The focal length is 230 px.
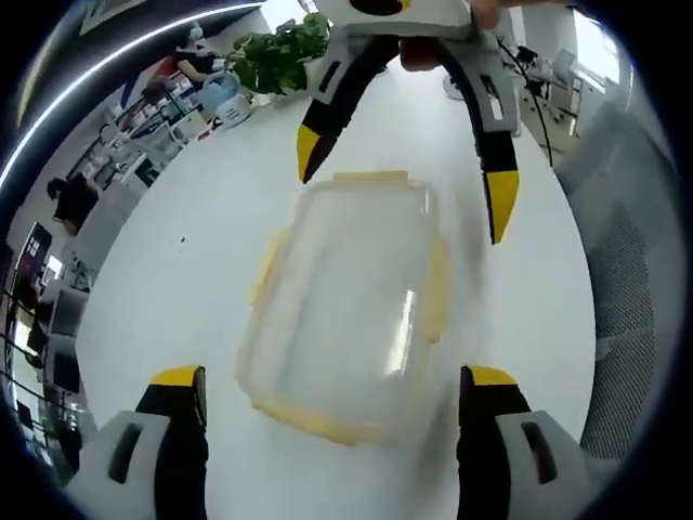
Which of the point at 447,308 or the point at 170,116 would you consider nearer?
the point at 447,308

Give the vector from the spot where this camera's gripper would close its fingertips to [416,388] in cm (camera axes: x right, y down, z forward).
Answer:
(5.8, 4.4, 2.3)

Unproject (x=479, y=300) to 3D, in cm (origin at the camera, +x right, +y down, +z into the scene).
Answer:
(11.6, 3.2, 16.8)

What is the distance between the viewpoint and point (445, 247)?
20.1cm

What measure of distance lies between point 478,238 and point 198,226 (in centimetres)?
40.6

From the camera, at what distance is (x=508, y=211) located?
109 mm

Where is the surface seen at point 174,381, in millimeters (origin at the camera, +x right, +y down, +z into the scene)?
(-70, 50, 67)

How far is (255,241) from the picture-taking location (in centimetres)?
27.3

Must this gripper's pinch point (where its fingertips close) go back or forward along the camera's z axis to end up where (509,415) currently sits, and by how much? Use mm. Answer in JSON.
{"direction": "back", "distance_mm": 76}

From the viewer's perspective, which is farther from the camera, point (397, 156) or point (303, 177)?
point (397, 156)

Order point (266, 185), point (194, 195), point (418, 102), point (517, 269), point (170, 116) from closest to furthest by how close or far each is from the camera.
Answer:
point (517, 269) → point (266, 185) → point (418, 102) → point (194, 195) → point (170, 116)

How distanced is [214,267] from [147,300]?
0.18 m

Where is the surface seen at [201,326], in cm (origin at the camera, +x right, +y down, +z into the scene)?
(-16.6, 7.6, 22.8)

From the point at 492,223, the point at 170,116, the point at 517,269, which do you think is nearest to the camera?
the point at 492,223

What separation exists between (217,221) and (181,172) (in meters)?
0.44

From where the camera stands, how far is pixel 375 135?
1.080ft

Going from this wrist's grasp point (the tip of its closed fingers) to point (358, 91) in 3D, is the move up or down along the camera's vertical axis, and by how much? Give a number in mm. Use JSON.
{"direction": "up", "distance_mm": 171}

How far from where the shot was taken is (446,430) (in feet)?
0.40

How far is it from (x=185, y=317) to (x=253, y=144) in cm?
39.7

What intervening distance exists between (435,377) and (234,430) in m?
0.19

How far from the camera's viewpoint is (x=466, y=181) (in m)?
0.24

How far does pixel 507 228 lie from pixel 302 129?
216 mm

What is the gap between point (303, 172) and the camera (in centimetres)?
17.6

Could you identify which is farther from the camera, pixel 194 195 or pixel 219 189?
pixel 194 195

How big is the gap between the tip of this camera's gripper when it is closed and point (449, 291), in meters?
0.11

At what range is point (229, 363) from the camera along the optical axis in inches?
7.74

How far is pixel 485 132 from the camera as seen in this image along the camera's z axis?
9.4 cm
